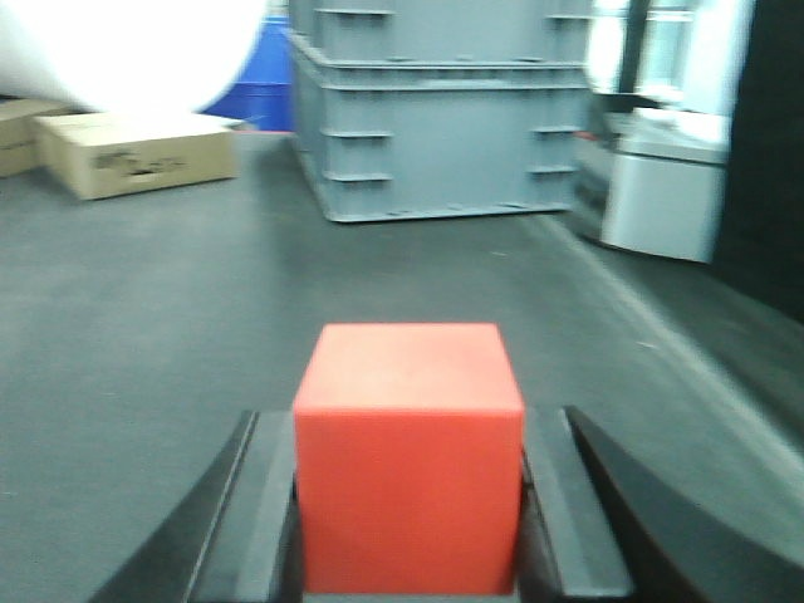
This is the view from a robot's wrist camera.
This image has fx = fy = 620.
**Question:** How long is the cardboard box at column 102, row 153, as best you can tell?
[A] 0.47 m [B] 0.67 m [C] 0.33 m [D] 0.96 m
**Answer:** C

